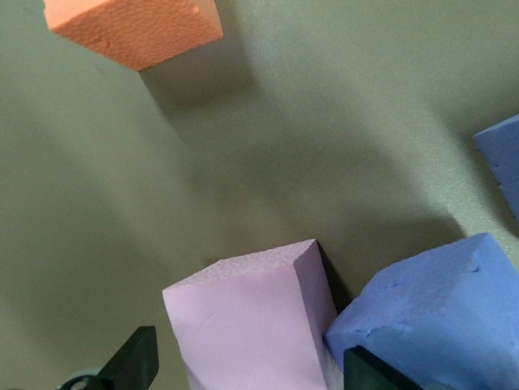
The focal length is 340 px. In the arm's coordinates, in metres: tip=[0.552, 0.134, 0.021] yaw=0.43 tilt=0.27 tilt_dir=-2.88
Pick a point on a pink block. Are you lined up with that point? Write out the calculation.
Pink block: at (259, 337)
Going straight down, the gripper lands at: (256, 330)
Error right in the picture: about 0.013 m
Error up in the picture: about 0.014 m, ignoring height (the point only appears below the landing spot because of the viewpoint)
Picture right, in the arm's axes = (cos(yaw), sin(yaw)) = (cos(0.43), sin(0.43)) = (0.909, 0.417)
Picture up, in the arm's axes = (-sin(yaw), cos(yaw)) = (-0.417, 0.909)
Move = error right * picture right + error up * picture up = 0.013 * (0.909, 0.417) + 0.014 * (-0.417, 0.909) = (0.006, 0.018) m
Goal = tip + move = (0.552, 0.134) + (0.006, 0.018) = (0.558, 0.152) m
Distance to move = sqrt(0.006^2 + 0.018^2) = 0.019 m
Lined up (within 0.02 m)? 0.019 < 0.02, so yes
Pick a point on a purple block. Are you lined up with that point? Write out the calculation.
Purple block: at (432, 311)
Going straight down, the gripper lands at: (256, 330)
Error right in the picture: about 0.072 m
Error up in the picture: about 0.032 m
Picture right, in the arm's axes = (cos(yaw), sin(yaw)) = (cos(0.43), sin(0.43)) = (0.909, 0.417)
Picture up, in the arm's axes = (-sin(yaw), cos(yaw)) = (-0.417, 0.909)
Move = error right * picture right + error up * picture up = 0.072 * (0.909, 0.417) + 0.032 * (-0.417, 0.909) = (0.052, 0.059) m
Goal = tip + move = (0.552, 0.134) + (0.052, 0.059) = (0.604, 0.193) m
Distance to move = sqrt(0.052^2 + 0.059^2) = 0.079 m
Lined up (within 0.02 m)? 0.079 >= 0.02, so no
